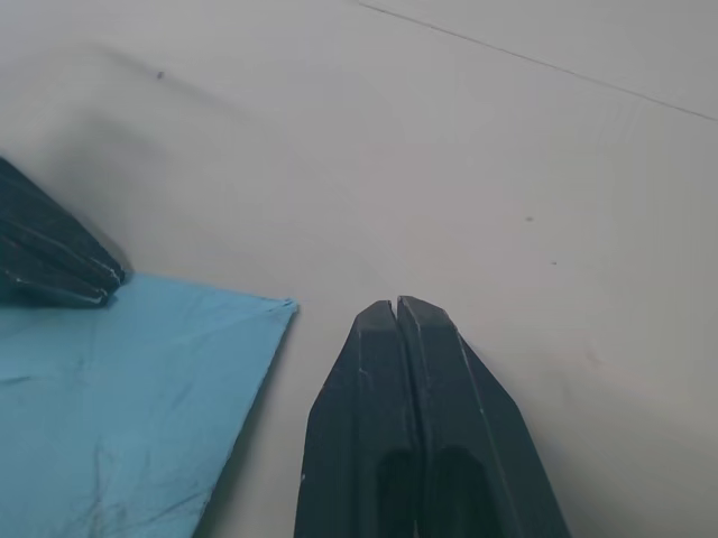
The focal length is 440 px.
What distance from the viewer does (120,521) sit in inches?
3.13

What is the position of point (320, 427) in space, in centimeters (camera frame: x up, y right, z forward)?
(-2.3, -0.6, 6.2)

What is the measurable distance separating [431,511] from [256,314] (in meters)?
0.059

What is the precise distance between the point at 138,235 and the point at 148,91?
74mm

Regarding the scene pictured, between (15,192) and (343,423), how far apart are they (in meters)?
0.100

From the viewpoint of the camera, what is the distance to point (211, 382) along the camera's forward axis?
3.71 inches

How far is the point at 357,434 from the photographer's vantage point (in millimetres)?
60

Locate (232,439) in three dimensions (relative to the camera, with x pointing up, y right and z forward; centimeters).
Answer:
(-3.5, -2.5, 8.7)

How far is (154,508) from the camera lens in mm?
80

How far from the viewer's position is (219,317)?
0.103 m

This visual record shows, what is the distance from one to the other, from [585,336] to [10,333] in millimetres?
137

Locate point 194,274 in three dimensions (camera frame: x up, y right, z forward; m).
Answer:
(-0.002, -0.043, 0.114)

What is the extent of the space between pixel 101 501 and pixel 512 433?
0.077 m

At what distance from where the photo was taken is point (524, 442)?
6.1 cm

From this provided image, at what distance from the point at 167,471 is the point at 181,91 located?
0.139 metres

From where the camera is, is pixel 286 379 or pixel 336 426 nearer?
pixel 336 426

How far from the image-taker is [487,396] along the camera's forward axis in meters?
0.066

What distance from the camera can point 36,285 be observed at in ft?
0.347

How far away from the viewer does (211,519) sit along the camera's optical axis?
7.9 centimetres

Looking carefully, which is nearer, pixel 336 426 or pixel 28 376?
pixel 336 426

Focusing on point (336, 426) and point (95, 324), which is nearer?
point (336, 426)
